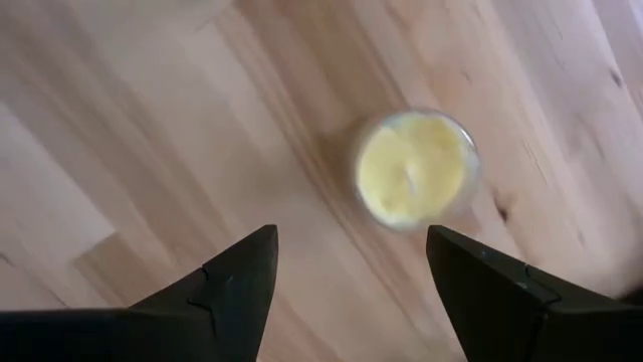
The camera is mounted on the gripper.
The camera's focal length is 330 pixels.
Operator: I need to know: is the yellow cup at (416, 168) nearer the camera than point (35, 135) is?
(a) No (b) Yes
Robot: b
Operator: What distance is point (295, 248) from the camera at?
(a) 35.6 centimeters (b) 18.9 centimeters
Robot: b
Operator: Tell me whether point (263, 321) is closer to the camera than point (315, 248).
(a) No (b) Yes
Robot: b
Operator: If I'm looking through this camera, how far away is point (100, 169)?
(a) 9.2 centimeters (b) 16.9 centimeters
Robot: b
Operator: Give me the direct distance from point (35, 135) to the yellow cup at (416, 168).
(a) 18.7 centimeters (b) 9.1 centimeters (c) 38.5 centimeters (d) 79.2 centimeters
Robot: a
Operator: Tell me the distance from the viewpoint to point (93, 115).
(a) 16.3 centimeters (b) 9.6 centimeters
Robot: a
